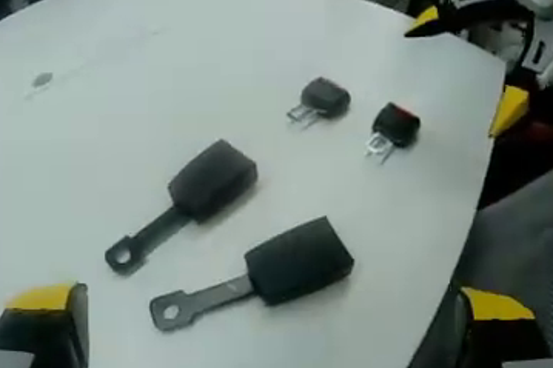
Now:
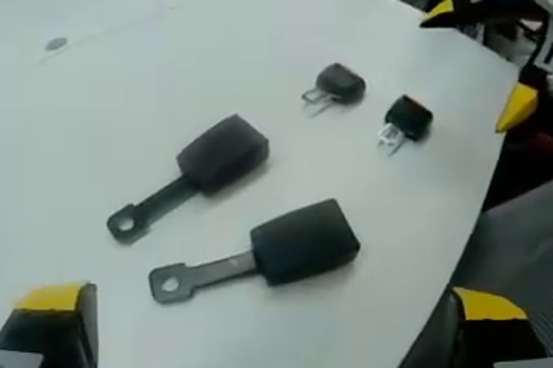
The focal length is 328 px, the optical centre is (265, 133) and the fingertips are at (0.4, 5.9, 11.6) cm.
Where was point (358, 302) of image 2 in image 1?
[355, 317]
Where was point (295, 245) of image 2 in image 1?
[289, 265]
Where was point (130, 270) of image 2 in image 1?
[130, 300]
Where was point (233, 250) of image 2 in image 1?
[229, 274]
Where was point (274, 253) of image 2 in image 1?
[269, 274]
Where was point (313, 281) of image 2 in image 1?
[309, 298]
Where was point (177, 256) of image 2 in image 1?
[176, 284]
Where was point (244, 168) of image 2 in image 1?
[234, 193]
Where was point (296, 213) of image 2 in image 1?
[288, 233]
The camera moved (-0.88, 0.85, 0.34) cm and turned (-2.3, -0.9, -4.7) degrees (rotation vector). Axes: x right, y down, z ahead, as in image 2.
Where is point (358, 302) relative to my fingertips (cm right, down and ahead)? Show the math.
Same point in image 1: (355, 317)
Lens distortion: too large to triangulate
Depth ≈ 22.1 cm
Right of the camera ≈ 7.1 cm
Down from the camera ≈ 13.0 cm
From the fingertips = (right, down, depth) - fingertips = (7.1, 13.0, 22.1) - (0.4, 5.9, 11.6) = (6.7, 7.1, 10.5) cm
Between the fingers? no
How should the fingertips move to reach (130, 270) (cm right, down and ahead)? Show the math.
Same point in image 1: (130, 300)
Lens distortion: too large to triangulate
Depth ≈ 21.5 cm
Right of the camera ≈ -10.1 cm
Down from the camera ≈ 10.2 cm
From the fingertips = (right, down, depth) - fingertips = (-10.1, 10.2, 21.5) - (0.4, 5.9, 11.6) = (-10.5, 4.3, 9.9) cm
Between the fingers? no
